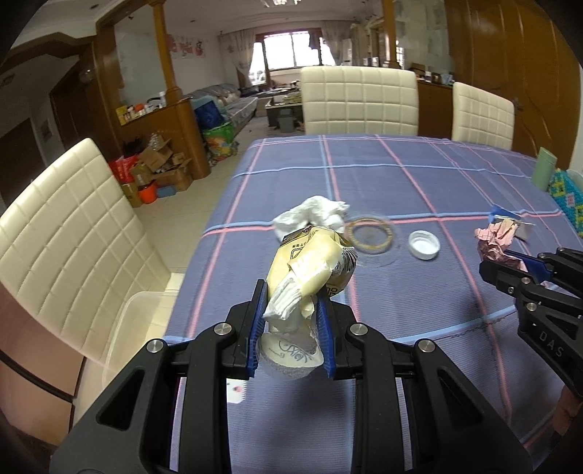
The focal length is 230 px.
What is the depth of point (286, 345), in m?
0.10
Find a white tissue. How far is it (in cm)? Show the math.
Pixel: (319, 211)
Endpoints: (272, 221), (346, 212)
Apparent size = sqrt((346 - 272)**2 + (221 - 212)**2) = 75 px
Actual size ~ 9.7 cm
Distance from the camera = focal length * actual size / apparent size = 230 * 9.7 / 75 = 29.7 cm
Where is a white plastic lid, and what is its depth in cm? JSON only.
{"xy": [423, 245], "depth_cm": 23.7}
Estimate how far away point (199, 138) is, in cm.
204.1
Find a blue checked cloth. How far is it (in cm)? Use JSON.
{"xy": [442, 188], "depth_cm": 33.4}
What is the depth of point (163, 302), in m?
0.43
